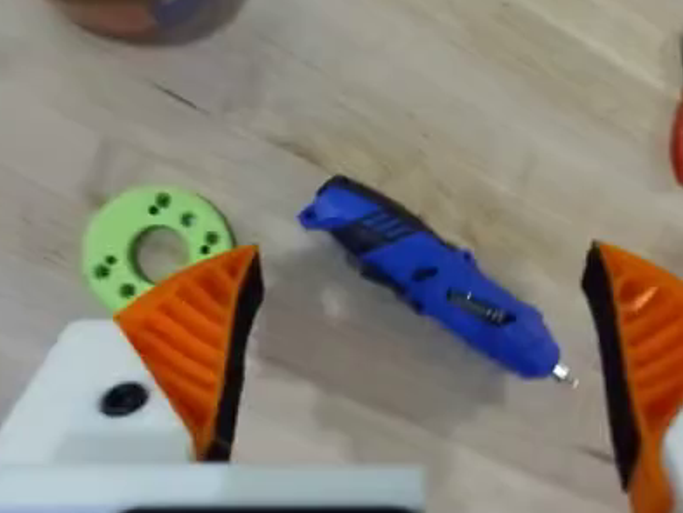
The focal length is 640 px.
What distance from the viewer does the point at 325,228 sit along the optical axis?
425 millimetres

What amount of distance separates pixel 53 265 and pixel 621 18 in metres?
0.45

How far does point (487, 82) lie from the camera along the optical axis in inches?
18.35

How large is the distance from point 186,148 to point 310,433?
0.21 meters

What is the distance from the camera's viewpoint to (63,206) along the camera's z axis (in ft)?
1.42

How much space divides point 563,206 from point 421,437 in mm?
203

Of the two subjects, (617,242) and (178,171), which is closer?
(178,171)

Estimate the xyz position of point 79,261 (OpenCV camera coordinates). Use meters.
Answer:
(-0.168, 0.003, 0.433)

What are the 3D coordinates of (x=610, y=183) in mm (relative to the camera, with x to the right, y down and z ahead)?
(211, -57, 477)

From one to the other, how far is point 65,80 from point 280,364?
0.23 meters

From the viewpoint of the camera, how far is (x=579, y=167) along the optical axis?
47.4 centimetres

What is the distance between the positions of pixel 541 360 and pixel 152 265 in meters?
0.27

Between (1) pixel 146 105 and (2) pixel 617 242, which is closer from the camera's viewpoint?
(1) pixel 146 105

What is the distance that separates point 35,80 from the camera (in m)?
0.43

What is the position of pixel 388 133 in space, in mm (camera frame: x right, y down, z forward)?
(34, -90, 457)

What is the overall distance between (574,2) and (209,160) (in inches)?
12.00

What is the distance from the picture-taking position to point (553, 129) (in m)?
0.47

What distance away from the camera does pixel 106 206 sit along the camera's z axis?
435 millimetres

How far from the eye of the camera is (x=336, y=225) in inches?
16.53

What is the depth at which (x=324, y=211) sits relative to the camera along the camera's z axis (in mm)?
415
